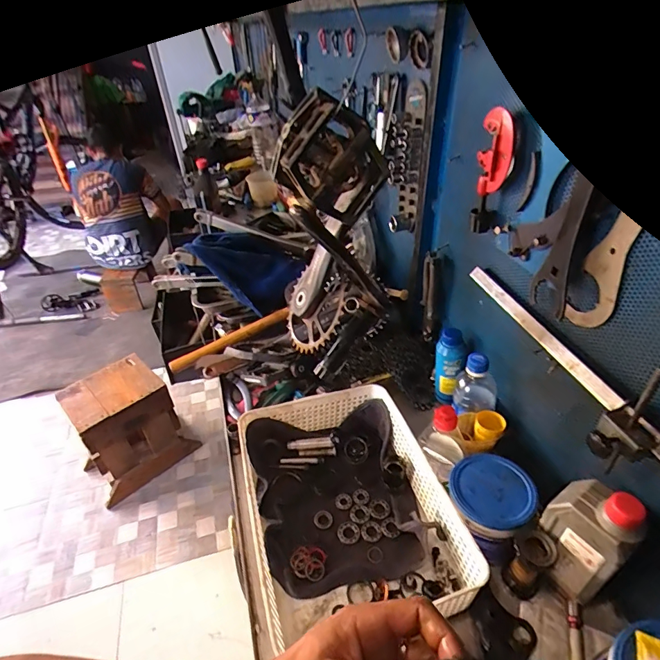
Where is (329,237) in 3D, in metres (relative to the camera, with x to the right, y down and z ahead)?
(0.000, -0.107, 0.482)

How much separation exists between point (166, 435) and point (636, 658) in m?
1.517

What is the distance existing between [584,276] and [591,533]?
269 millimetres

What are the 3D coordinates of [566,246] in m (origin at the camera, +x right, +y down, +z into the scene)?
(0.244, -0.086, 0.429)

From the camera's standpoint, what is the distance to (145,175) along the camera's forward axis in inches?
90.05

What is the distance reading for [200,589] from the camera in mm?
1307

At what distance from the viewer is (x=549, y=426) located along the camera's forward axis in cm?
54.8

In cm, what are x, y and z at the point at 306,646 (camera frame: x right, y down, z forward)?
(-1.5, 20.0, 26.2)

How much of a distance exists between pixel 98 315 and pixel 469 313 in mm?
2385

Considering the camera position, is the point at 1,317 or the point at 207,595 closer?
the point at 207,595

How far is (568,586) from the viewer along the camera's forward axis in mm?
487

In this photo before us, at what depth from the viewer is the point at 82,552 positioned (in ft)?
4.559

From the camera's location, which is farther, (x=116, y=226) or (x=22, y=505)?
(x=116, y=226)

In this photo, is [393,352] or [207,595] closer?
[393,352]

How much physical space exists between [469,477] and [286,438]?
0.283 meters

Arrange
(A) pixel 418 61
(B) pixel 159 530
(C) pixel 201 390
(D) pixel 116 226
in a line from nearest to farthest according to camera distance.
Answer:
(A) pixel 418 61 < (B) pixel 159 530 < (C) pixel 201 390 < (D) pixel 116 226

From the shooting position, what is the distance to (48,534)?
1476 millimetres

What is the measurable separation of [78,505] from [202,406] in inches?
22.95

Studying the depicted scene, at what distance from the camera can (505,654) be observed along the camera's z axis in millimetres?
461

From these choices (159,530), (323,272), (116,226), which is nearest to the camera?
(323,272)

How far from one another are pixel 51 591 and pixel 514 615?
1.441m

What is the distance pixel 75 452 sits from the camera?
1682mm

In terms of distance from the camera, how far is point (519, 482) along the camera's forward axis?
0.530m
